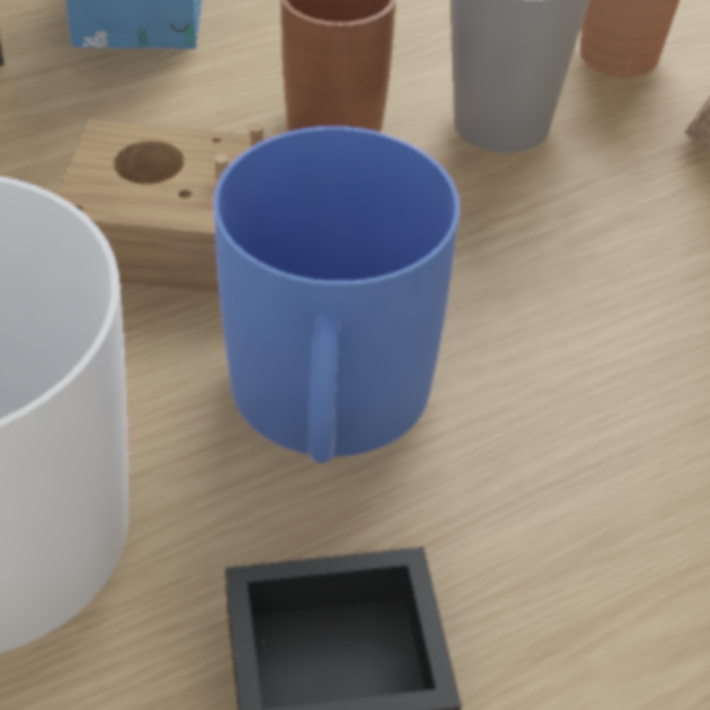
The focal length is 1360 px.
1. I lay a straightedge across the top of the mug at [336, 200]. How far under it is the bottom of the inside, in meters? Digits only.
0.10
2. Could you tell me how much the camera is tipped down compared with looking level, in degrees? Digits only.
46
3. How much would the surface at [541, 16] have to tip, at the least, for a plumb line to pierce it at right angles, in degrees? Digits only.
83
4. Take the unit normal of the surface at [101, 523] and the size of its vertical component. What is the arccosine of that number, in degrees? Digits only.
86
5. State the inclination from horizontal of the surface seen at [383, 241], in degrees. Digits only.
88
